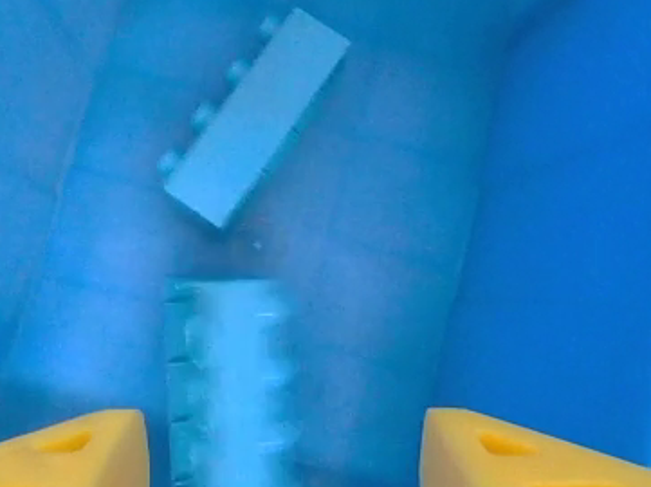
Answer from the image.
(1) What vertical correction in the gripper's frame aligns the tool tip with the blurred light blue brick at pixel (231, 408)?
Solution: down by 5.5 centimeters
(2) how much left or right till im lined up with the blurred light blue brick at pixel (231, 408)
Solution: left by 1.3 centimeters
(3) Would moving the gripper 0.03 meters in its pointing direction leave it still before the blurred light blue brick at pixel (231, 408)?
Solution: yes
